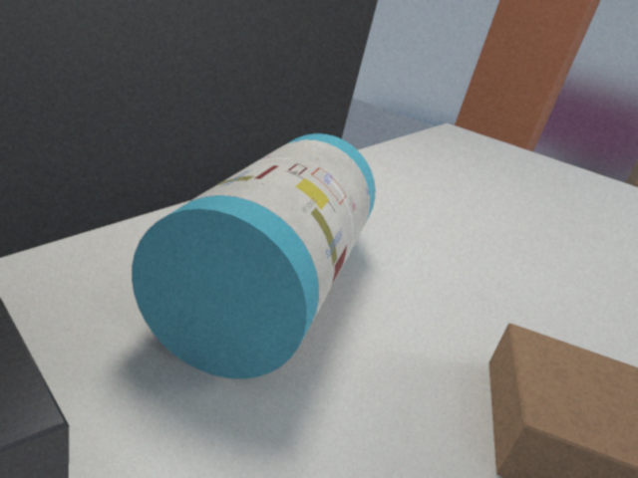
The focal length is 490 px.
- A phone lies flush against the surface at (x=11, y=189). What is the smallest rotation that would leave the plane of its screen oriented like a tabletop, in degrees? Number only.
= 90
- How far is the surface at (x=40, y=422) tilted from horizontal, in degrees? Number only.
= 0
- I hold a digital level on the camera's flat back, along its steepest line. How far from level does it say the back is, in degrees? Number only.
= 64
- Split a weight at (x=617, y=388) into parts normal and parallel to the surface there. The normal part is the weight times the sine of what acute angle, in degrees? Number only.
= 90
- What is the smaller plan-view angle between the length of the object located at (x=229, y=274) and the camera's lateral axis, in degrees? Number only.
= 74
